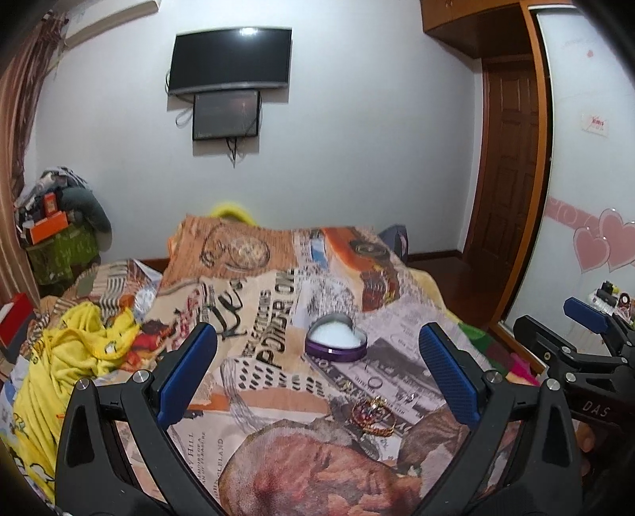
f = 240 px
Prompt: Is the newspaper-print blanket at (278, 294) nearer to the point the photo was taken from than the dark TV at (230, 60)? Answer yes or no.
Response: Yes

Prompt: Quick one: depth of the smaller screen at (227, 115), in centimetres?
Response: About 115 centimetres.

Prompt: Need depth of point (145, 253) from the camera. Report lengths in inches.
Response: Somewhere near 55 inches.

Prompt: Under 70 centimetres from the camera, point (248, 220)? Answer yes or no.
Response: No

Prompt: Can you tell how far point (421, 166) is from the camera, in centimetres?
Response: It's about 171 centimetres away.

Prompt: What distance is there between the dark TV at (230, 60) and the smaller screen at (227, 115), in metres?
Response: Roughly 0.37 metres in a straight line.

